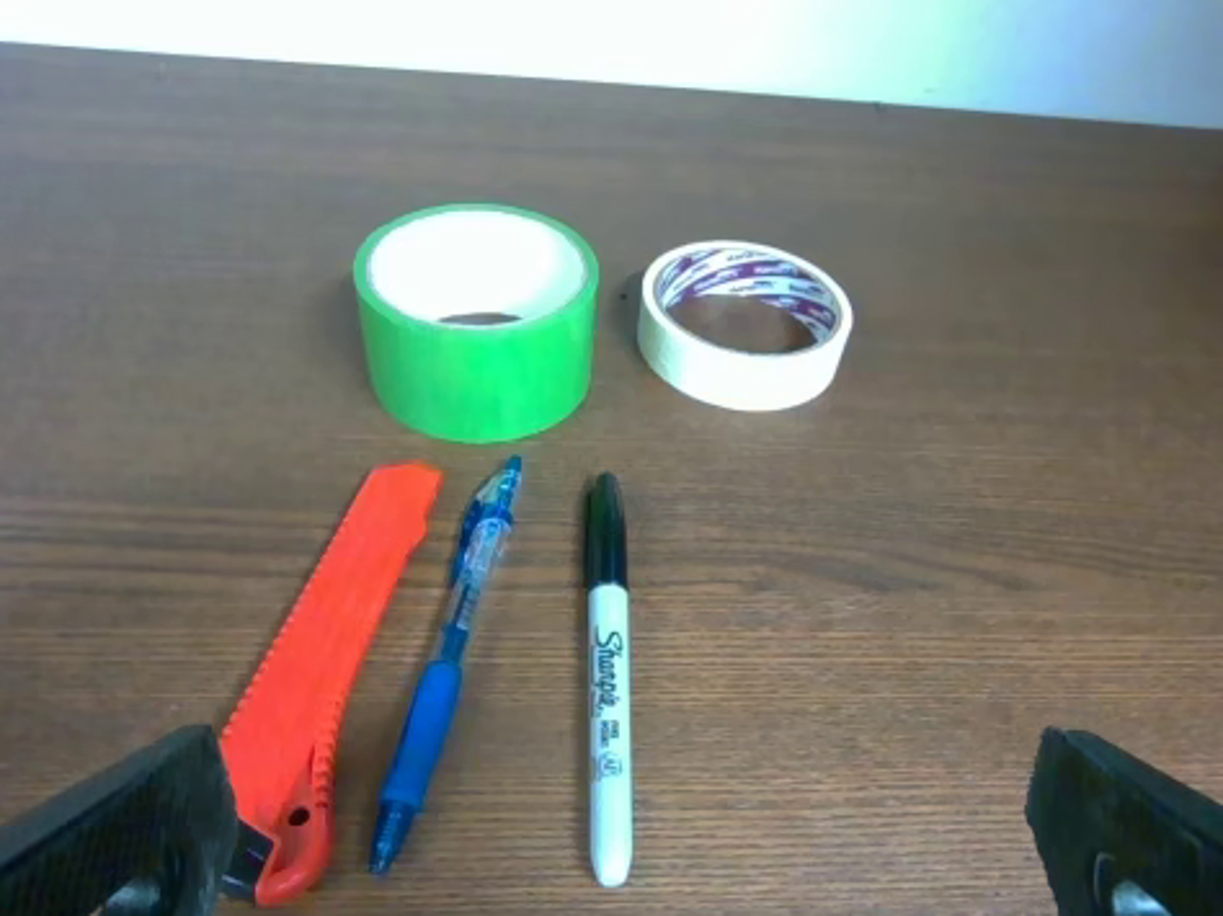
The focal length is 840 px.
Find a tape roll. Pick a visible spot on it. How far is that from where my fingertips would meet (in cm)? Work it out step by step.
Where the fingertips would meet: at (635, 769), depth: about 9.5 cm
Tape roll: at (476, 272), depth: about 35.8 cm
Ahead = object depth - fingertip depth = 35.8 - 9.5 = 26.3 cm
Right of the fingertips: about -6.9 cm
Down from the fingertips: about -11.6 cm
Distance = sqrt(ahead^2 + right^2 + down^2) = sqrt(26.3^2 + (-6.9)^2 + (-11.6)^2) = 29.6 cm
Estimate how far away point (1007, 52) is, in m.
0.579
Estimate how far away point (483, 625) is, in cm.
26.2
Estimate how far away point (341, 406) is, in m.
0.324
